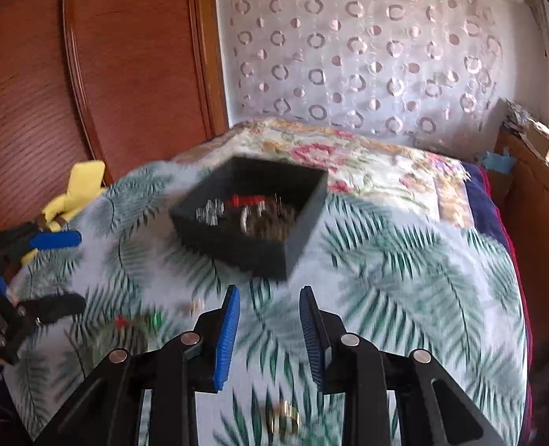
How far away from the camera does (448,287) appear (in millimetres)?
193

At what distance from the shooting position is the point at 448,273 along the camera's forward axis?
8.12 inches

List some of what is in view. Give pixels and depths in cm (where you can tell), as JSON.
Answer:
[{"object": "wooden panel", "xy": [35, 106]}, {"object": "gold ring", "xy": [282, 420]}, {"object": "pale green bangle", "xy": [129, 334]}, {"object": "black box", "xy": [251, 220], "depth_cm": 24.2}, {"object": "small trinket", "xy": [196, 304], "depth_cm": 20.4}, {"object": "yellow plush toy", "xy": [78, 189], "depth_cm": 49.8}]

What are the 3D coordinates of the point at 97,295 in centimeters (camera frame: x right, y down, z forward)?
(-19.9, 7.9, 20.9)

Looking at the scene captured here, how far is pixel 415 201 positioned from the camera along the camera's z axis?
769 mm

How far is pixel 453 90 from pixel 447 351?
1.984m

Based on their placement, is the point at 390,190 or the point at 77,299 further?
the point at 390,190

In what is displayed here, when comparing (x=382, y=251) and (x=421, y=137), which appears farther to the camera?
(x=421, y=137)

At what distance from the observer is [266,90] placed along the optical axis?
1946 mm

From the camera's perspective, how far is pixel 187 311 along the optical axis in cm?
19.8

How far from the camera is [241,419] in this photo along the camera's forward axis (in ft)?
0.413

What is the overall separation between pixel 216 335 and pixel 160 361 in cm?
2.4

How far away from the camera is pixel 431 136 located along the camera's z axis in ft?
5.102

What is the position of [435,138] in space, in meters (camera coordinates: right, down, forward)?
(1.291, -0.698, 1.545)

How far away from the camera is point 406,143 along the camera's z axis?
171.7 centimetres

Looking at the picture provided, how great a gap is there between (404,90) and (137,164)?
1.858 metres

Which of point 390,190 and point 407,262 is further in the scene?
point 390,190

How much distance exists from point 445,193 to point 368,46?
1.333 metres
